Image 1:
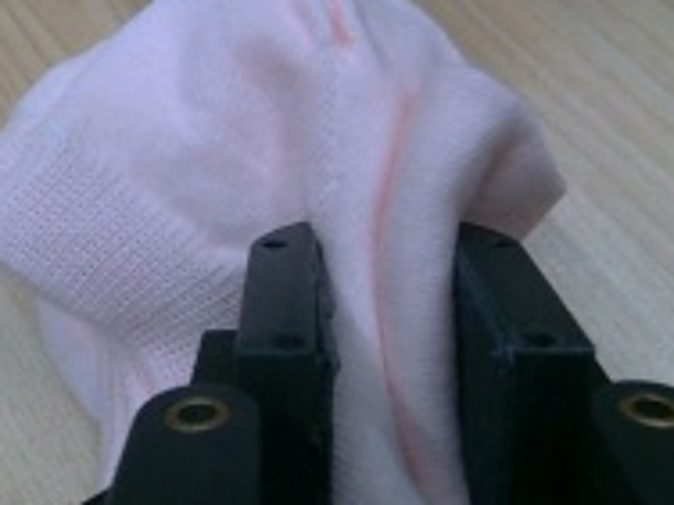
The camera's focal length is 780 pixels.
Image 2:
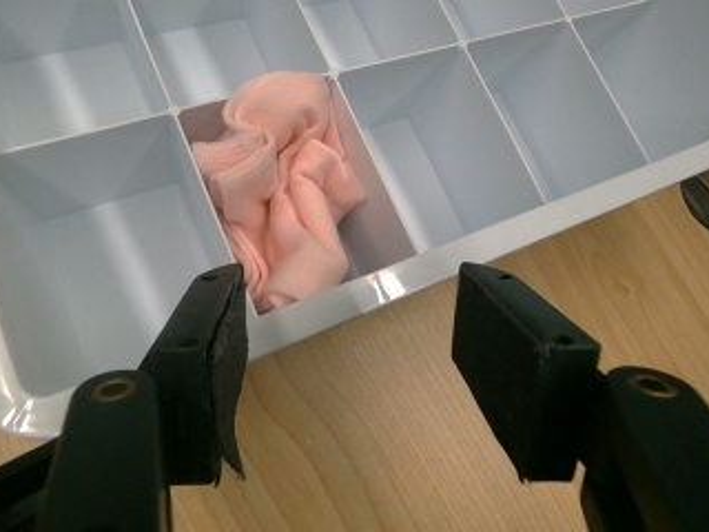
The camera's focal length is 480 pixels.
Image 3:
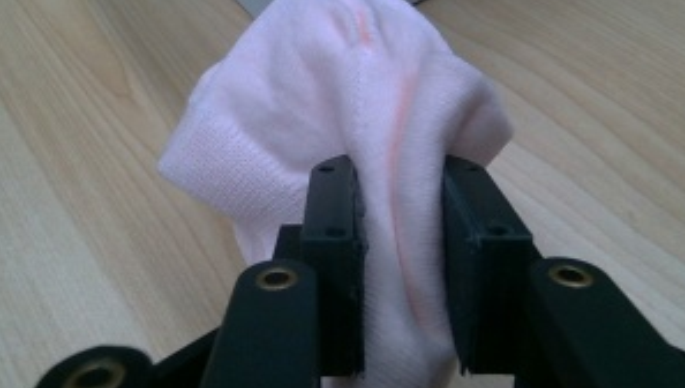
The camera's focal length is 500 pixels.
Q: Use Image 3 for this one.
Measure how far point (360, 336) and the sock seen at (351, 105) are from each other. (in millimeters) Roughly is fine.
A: 44 millimeters
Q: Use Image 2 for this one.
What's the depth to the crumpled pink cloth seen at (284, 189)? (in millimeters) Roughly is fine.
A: 177 millimeters
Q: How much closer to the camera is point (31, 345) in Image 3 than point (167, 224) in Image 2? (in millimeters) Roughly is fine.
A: 42 millimeters
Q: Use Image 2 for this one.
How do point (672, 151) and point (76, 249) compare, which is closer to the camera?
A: point (76, 249)
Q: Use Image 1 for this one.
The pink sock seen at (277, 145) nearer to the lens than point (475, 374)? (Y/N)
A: N
